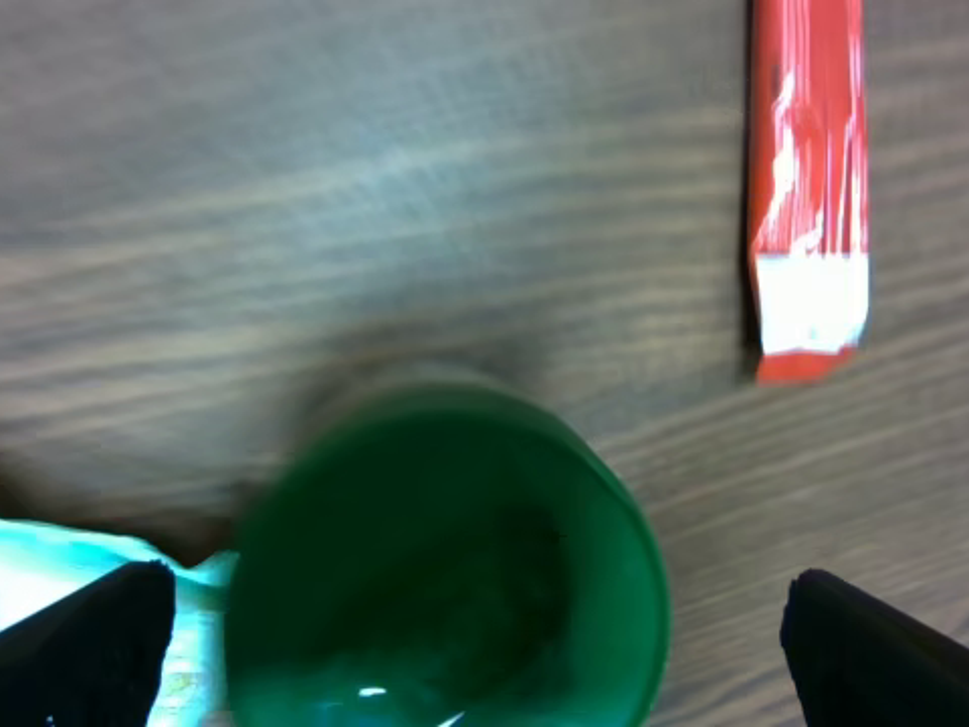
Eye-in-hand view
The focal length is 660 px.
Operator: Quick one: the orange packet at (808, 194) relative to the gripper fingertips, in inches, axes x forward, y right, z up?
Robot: (2.9, 3.3, 3.0)
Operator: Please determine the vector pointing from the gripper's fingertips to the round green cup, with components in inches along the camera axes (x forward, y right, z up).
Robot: (-0.3, -0.2, 0.2)
